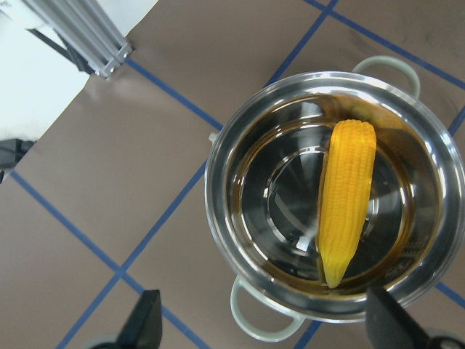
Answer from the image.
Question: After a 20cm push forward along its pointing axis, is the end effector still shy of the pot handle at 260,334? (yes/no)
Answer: no

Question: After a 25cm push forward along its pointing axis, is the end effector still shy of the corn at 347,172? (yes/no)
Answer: no

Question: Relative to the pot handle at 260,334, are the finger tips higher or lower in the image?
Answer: higher

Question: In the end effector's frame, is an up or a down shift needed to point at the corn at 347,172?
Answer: up

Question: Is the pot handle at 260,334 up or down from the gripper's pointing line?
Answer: down

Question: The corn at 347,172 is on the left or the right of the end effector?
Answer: right

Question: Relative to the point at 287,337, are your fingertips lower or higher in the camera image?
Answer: higher

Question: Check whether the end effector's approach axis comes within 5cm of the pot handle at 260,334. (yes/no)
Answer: no

